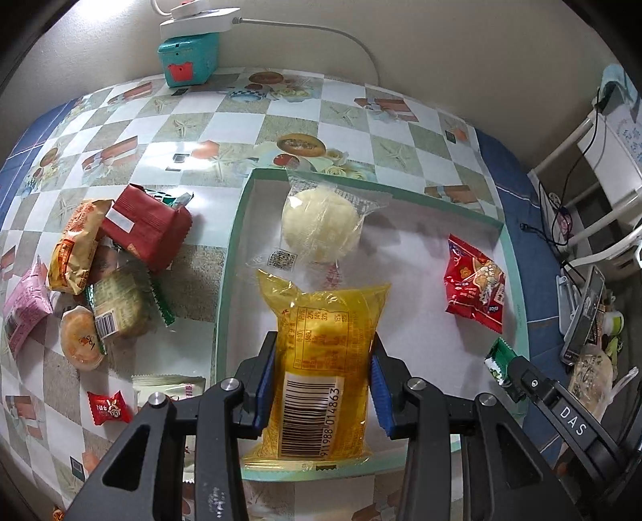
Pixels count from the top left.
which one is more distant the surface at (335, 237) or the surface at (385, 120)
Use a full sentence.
Between the surface at (335, 237) and the surface at (385, 120), the one lying at greater depth is the surface at (385, 120).

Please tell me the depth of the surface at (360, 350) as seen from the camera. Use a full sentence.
From where the picture was taken, the surface at (360, 350) is about 10 centimeters away.

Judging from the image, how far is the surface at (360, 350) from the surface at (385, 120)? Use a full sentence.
distance from the surface at (360, 350) to the surface at (385, 120) is roughly 33 centimeters

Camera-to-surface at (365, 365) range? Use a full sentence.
The camera depth at the surface at (365, 365) is 10 centimeters.

